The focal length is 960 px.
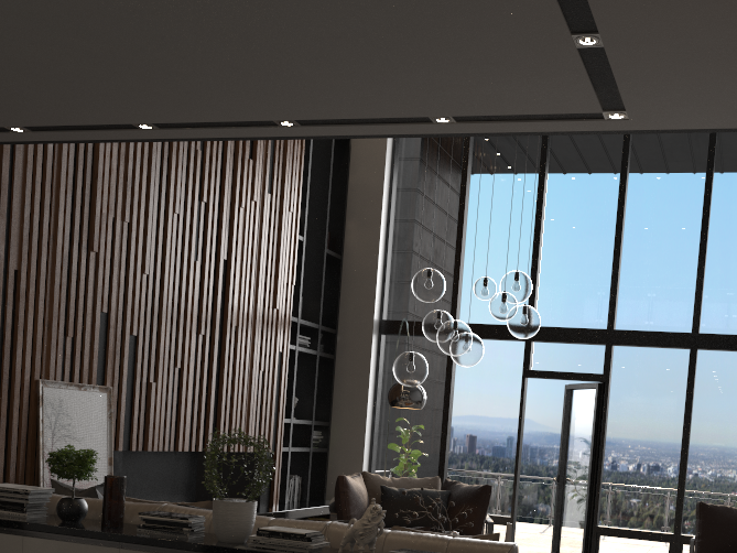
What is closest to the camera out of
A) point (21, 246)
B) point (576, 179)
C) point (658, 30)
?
point (658, 30)

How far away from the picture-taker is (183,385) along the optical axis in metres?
7.73

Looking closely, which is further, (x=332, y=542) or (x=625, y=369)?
(x=625, y=369)

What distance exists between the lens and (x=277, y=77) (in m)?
4.04

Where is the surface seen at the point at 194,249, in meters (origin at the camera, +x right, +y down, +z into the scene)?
(-1.36, -0.19, 7.92)

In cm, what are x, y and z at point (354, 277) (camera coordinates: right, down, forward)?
(-15, 2, 1094)

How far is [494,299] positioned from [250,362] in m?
3.18

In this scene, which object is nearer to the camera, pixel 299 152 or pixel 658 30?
pixel 658 30

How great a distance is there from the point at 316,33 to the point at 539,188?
720 cm

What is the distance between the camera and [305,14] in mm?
3432

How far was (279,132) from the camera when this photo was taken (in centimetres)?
476

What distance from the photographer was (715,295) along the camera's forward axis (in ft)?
31.9

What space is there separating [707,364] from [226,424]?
15.9 feet

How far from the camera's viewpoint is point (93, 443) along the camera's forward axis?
6625 millimetres

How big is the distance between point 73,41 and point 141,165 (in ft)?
11.4

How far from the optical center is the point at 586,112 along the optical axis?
4.05 meters

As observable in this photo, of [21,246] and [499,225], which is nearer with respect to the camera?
[21,246]

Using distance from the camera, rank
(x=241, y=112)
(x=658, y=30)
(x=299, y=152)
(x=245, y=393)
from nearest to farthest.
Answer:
(x=658, y=30) < (x=241, y=112) < (x=245, y=393) < (x=299, y=152)

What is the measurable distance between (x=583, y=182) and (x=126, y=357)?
545cm

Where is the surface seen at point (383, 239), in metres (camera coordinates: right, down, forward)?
(0.18, -0.39, 11.01)

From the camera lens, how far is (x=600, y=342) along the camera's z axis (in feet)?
32.6

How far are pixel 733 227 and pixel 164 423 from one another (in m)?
5.94

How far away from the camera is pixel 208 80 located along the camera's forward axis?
13.7ft
